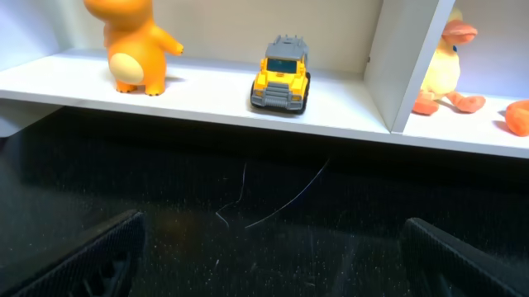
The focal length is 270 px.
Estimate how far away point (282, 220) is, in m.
0.296
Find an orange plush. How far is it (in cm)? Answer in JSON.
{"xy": [138, 42], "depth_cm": 29.9}
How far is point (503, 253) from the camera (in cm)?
27.0
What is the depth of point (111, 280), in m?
0.083
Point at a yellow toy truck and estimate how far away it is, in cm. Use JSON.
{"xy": [282, 82], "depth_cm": 28.0}
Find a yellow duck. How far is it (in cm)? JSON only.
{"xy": [440, 82], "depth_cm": 32.6}
